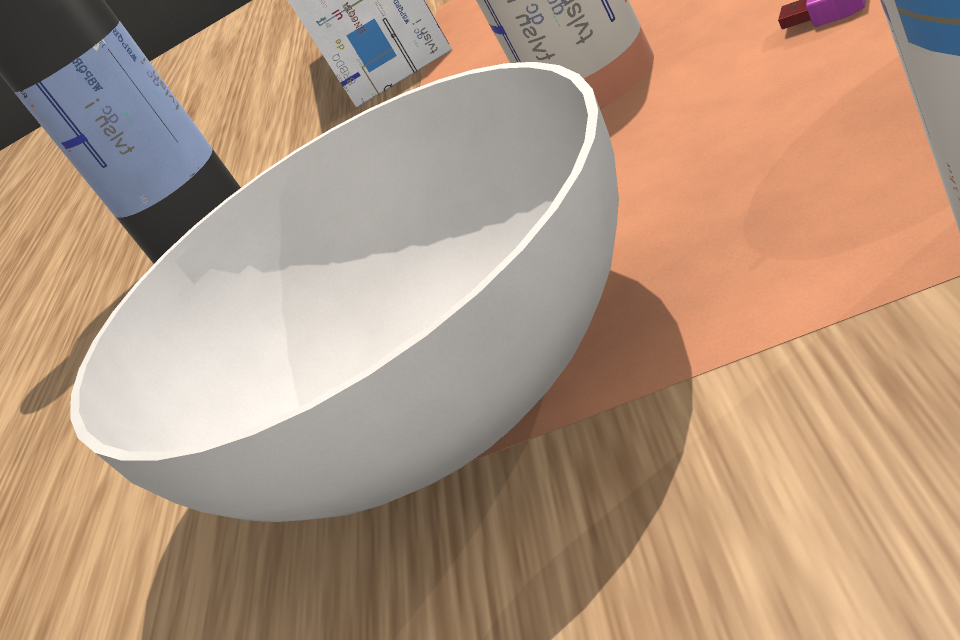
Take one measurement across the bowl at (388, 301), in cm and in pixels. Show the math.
Actual size ≈ 15.3 cm
Opposite edges: (125, 477), (613, 152)
Apparent size = sqrt((613 - 125)^2 + (477 - 152)^2) = 586 px
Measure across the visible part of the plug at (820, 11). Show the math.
Actual size ≈ 3.1 cm
Opposite edges: (779, 15), (862, 8)
Apparent size = sqrt((862 - 779)^2 + (15 - 8)^2) = 83 px
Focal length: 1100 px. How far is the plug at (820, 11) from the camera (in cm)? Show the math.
Depth = focal length * actual size / apparent size = 1100 * 3.1 / 83 = 41.1 cm
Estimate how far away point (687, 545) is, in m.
0.252
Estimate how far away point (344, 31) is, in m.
0.611
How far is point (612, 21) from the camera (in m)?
0.451
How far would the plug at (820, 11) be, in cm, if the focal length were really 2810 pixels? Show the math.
Depth = focal length * actual size / apparent size = 2810 * 3.1 / 83 = 105.0 cm
